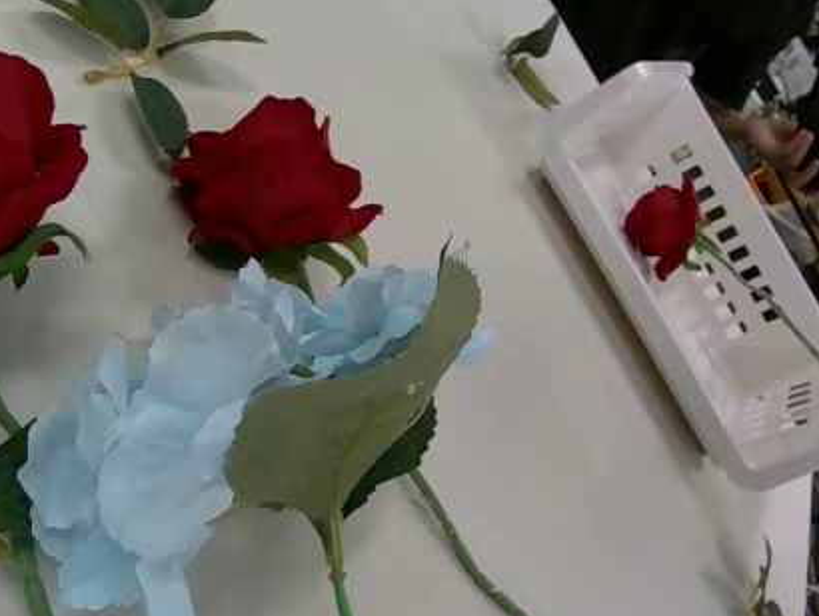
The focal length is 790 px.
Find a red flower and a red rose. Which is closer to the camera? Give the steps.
Red flower: pixel (664, 225), depth ≈ 73.6 cm
Red rose: pixel (274, 177), depth ≈ 31.9 cm
Compare the depths: 31.9 < 73.6
Closer to the camera: red rose
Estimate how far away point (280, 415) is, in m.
0.18
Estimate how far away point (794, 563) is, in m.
0.78
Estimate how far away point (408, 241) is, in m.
0.48
